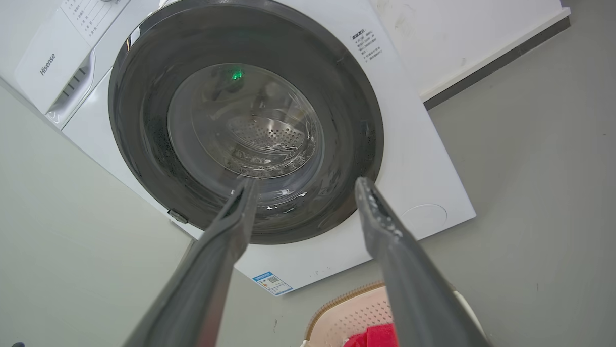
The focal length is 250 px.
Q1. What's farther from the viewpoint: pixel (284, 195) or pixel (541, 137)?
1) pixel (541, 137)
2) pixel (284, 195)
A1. 1

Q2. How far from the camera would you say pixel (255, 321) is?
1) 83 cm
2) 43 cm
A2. 1

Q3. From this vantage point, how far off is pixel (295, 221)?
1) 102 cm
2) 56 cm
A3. 2

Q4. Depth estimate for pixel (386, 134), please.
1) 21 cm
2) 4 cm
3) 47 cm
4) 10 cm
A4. 3

